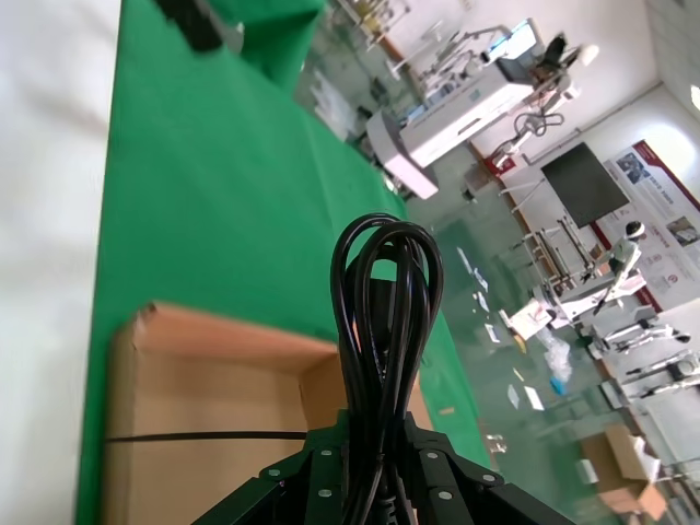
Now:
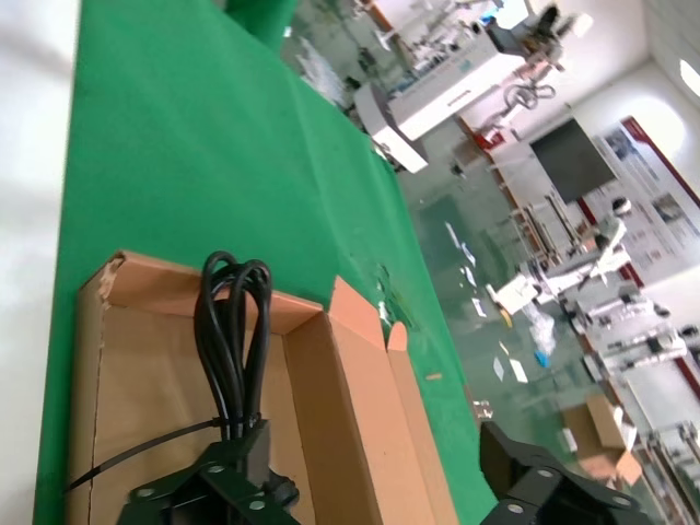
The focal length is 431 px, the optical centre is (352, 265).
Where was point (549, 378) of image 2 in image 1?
[566, 406]
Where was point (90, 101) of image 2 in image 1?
[123, 156]
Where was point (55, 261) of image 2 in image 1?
[91, 311]
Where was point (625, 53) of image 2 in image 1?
[634, 79]
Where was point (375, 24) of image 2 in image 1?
[386, 55]
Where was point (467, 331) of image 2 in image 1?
[480, 357]
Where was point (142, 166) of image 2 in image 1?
[169, 215]
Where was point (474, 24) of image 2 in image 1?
[482, 54]
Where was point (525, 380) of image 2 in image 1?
[541, 407]
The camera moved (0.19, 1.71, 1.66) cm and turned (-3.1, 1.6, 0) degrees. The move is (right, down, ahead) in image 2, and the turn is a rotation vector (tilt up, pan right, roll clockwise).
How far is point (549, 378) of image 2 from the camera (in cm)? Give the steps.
In image 1: (566, 406)
Lens distortion: small
Without the rotation = (566, 406) rotated by (3.1, -1.6, 0) degrees = (548, 379)
Parallax in x = 548 - 549 = -1 px, too small to triangulate
Depth: about 391.1 cm
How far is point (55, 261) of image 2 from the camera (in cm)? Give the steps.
In image 1: (91, 311)
Lens distortion: small
Without the rotation = (91, 311) rotated by (3.1, -1.6, 0) degrees = (75, 288)
Parallax in y = 288 - 261 = 27 px
Pixels from centre = 288 - 265 = 23 px
Depth = (focal length * move down - pixels from centre * move ahead) / parallax = (431 * 1.71 - 23 * 1.66) / 27 = (737.01 - 38.18) / 27 = 698.83 / 27 = 25.9 cm
